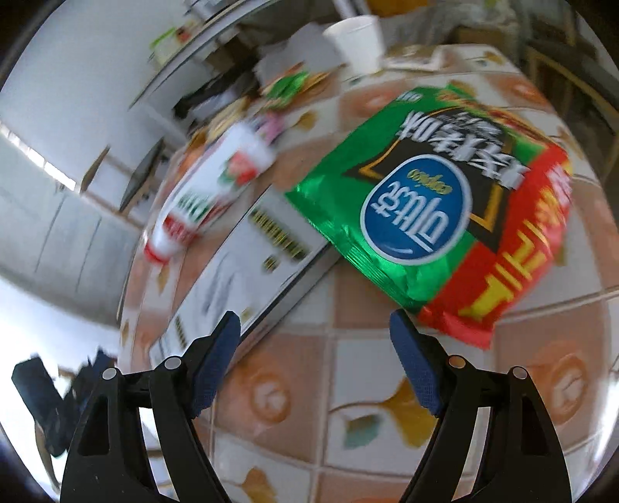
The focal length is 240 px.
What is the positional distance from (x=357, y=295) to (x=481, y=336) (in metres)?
0.083

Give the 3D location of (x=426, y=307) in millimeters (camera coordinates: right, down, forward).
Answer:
(49, 23, 94)

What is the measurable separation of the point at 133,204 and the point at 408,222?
4.179ft

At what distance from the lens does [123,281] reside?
143.3 cm

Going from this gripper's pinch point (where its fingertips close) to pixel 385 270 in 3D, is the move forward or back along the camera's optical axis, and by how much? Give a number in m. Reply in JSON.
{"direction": "back", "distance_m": 0.021}

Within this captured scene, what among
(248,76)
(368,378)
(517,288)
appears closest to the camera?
(517,288)

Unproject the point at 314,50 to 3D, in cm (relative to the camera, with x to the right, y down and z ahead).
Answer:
(-0.3, -106.9, 90.4)

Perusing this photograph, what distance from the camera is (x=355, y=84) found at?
263mm

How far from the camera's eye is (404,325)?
0.305 feet

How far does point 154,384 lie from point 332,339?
10.9cm

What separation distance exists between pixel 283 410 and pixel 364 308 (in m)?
0.089

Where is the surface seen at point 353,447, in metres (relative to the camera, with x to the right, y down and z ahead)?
(0.023, 0.115, 0.106)

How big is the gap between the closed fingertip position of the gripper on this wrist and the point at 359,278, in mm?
42

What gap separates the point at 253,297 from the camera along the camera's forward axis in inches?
5.85

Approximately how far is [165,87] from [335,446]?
5.916ft

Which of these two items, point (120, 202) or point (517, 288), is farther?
point (120, 202)

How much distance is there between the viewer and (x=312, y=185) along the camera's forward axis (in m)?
0.143

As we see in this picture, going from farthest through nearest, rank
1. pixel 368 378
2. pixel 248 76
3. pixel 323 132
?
1. pixel 248 76
2. pixel 323 132
3. pixel 368 378

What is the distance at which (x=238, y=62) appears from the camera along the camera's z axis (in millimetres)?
1208

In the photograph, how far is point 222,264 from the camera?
0.170 meters

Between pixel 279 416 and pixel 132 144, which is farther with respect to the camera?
pixel 132 144

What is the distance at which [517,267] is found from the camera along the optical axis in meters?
0.076

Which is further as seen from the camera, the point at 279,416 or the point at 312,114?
the point at 312,114

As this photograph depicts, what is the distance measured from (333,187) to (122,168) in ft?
5.248

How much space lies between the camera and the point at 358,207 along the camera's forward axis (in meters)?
0.122

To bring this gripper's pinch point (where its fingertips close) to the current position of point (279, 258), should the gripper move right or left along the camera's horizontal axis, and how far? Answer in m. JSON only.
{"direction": "left", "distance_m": 0.024}

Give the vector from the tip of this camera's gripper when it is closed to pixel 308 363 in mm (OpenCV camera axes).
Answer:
(-6, 34, 14)
